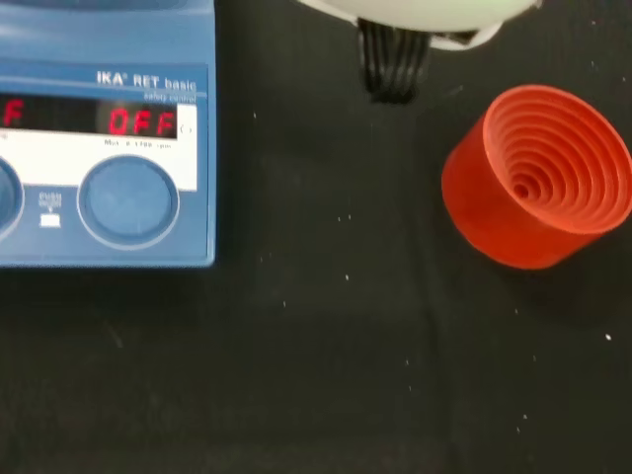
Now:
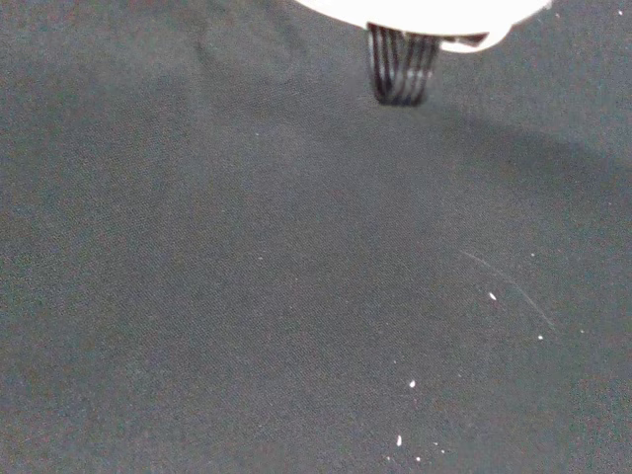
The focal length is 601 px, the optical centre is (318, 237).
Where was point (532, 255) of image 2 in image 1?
out of view
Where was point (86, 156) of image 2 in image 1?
out of view
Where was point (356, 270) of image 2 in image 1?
out of view
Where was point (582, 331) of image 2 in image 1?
out of view
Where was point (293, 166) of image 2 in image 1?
out of view
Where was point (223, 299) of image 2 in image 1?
out of view
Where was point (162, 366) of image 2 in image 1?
out of view
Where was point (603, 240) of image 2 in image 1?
out of view
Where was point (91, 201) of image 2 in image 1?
out of view
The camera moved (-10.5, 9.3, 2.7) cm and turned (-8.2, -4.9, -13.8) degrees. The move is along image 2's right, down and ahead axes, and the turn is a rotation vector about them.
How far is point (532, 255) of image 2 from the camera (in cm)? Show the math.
Match in image 1: out of view, so can't triangulate
Depth ≈ 24.9 cm
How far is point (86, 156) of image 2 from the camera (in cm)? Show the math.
Match in image 1: out of view, so can't triangulate
Depth ≈ 20.9 cm
